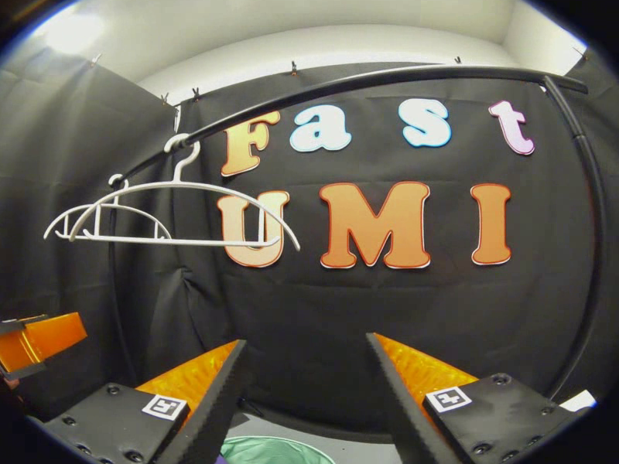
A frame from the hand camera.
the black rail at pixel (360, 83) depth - 22.0cm
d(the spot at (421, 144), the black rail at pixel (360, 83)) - 68.8cm
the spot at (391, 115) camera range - 82.8cm
